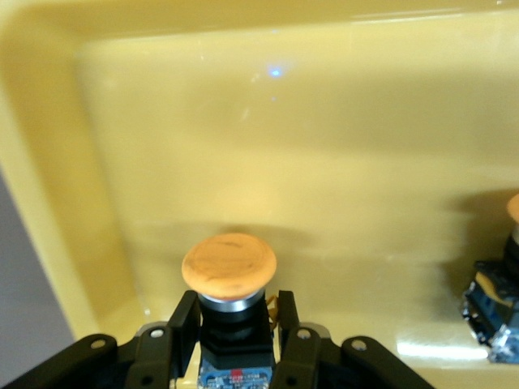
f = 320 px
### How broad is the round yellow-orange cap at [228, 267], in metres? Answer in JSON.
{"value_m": 0.038}

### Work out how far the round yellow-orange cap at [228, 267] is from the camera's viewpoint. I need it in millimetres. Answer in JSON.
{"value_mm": 125}

